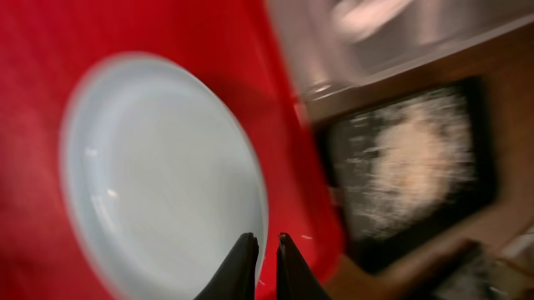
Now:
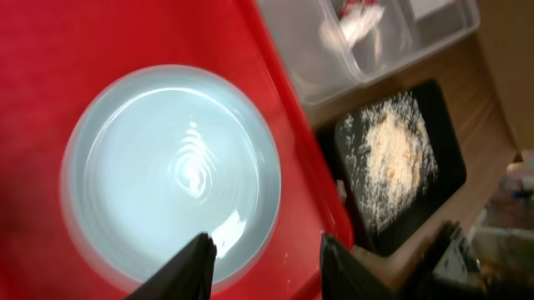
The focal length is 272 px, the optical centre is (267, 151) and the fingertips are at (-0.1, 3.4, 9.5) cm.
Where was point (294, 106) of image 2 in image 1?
[289, 100]
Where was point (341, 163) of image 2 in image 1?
[334, 168]
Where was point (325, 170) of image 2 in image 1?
[319, 173]
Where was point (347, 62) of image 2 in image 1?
[342, 61]
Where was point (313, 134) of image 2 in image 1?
[310, 132]
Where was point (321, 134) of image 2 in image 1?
[317, 134]
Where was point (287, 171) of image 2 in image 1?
[275, 171]
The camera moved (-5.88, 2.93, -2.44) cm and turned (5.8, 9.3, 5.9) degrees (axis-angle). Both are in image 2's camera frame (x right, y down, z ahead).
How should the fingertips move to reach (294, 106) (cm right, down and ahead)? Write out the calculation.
In image 1: (289, 100)
Lens distortion: small
Without the rotation = (289, 100) rotated by (-5.8, -9.3, -5.9) degrees = (241, 128)
Shift in x = 241 - 294 = -53 px
Pixels from centre = 241 - 267 = -26 px
Depth = (focal length * move right - pixels from centre * move ahead) / shift = (272 * (-5.88) - (-26) * (-2.44)) / (-53) = (-1599.36 - 63.44) / (-53) = -1662.8 / (-53) = 31.4 cm
Right of the camera = (x - centre x) * depth / focal length = (294 - 267) * 31.4 / 272 = 3.1 cm
Down from the camera = (y - centre y) * depth / focal length = (106 - 151) * 31.4 / 272 = -5.2 cm
From the fingertips = (right, down, depth) - fingertips = (3.1, -5.2, 31.4) - (-0.1, 3.4, 9.5) = (3.2, -8.6, 21.9) cm
Between the fingers? no
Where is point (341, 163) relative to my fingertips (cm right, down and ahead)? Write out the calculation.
In image 1: (334, 168)
Lens distortion: small
Without the rotation = (334, 168) rotated by (-5.8, -9.3, -5.9) degrees = (292, 190)
Shift in x = 292 - 341 = -49 px
Pixels from centre = 292 - 267 = 25 px
Depth = (focal length * move right - pixels from centre * move ahead) / shift = (272 * (-5.88) - 25 * (-2.44)) / (-49) = (-1599.36 - (-61)) / (-49) = -1538.36 / (-49) = 31.4 cm
Right of the camera = (x - centre x) * depth / focal length = (341 - 267) * 31.4 / 272 = 8.5 cm
Down from the camera = (y - centre y) * depth / focal length = (163 - 151) * 31.4 / 272 = 1.4 cm
From the fingertips = (right, down, depth) - fingertips = (8.5, 1.4, 31.4) - (-0.1, 3.4, 9.5) = (8.6, -2.0, 21.9) cm
Between the fingers? no
